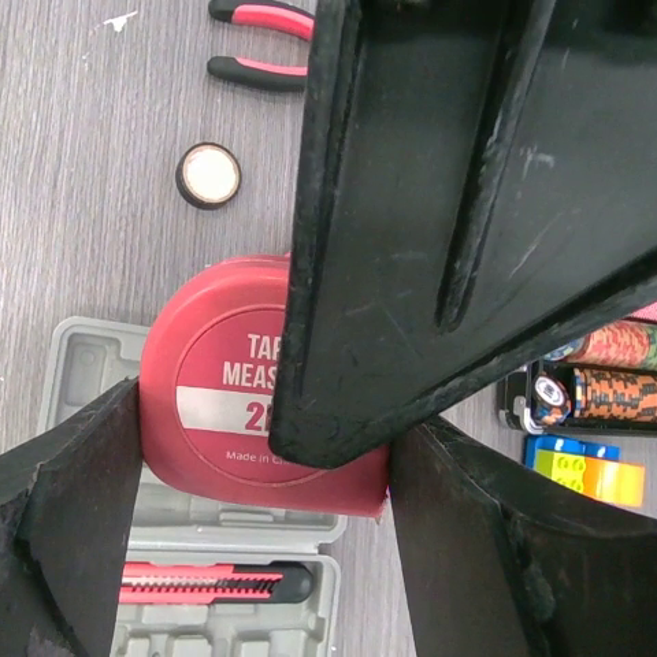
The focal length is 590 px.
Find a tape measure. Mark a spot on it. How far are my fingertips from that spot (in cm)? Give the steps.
Where the fingertips would meet: pixel (264, 397), depth ≈ 14.9 cm
Tape measure: pixel (215, 334), depth ≈ 12.6 cm
Forward = object depth - fingertip depth = 12.6 - 14.9 = -2.3 cm
Right of the fingertips ≈ -1.0 cm
Down from the fingertips ≈ -1.6 cm
Total distance = √(forward² + right² + down²) = √((-2.3)² + (-1.0)² + (-1.6)²) = 3.0 cm
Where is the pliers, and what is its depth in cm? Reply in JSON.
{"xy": [247, 71], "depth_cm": 39.4}
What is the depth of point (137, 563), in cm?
35.3
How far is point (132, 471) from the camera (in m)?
0.130
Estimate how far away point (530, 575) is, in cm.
6.4
